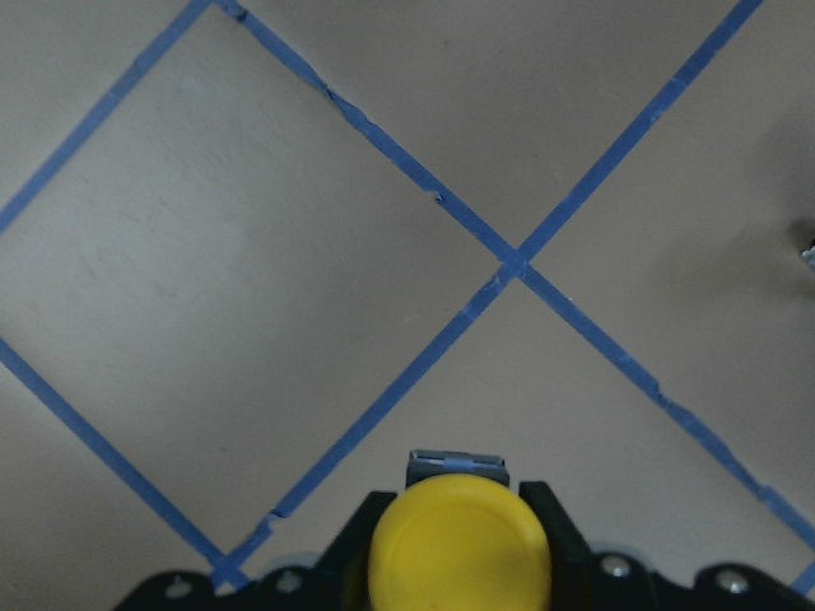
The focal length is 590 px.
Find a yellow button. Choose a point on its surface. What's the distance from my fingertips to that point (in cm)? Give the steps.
Where the fingertips would meet: pixel (453, 518), depth ≈ 16.0 cm
Yellow button: pixel (460, 544), depth ≈ 13.0 cm
Ahead = object depth - fingertip depth = 13.0 - 16.0 = -3.0 cm
Right of the fingertips ≈ -0.1 cm
Down from the fingertips ≈ -0.5 cm
Straight-line distance = sqrt(ahead^2 + right^2 + down^2) = sqrt((-3.0)^2 + (-0.1)^2 + (-0.5)^2) = 3.0 cm
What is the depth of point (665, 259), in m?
0.332
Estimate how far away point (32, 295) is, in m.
0.350
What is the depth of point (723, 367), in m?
0.330
